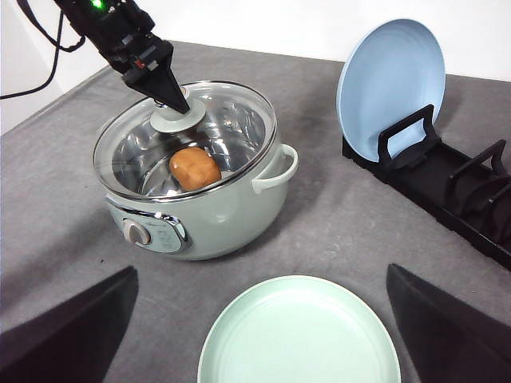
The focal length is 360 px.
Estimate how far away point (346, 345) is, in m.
0.385
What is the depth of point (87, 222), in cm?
58.0
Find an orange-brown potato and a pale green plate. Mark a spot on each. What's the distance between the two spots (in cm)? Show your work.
Orange-brown potato: pixel (196, 171), depth ~ 48.2 cm
Pale green plate: pixel (295, 329), depth ~ 40.5 cm
Offset in the image plane ~ 22.1 cm
Depth offset = 48.2 - 40.5 = 7.7 cm
Total distance = sqrt(offset in the image plane**2 + depth offset**2) = sqrt(22.1**2 + 7.7**2) = 23.4 cm
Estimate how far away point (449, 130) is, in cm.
60.4
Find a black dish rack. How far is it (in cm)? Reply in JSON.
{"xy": [465, 193], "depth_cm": 48.9}
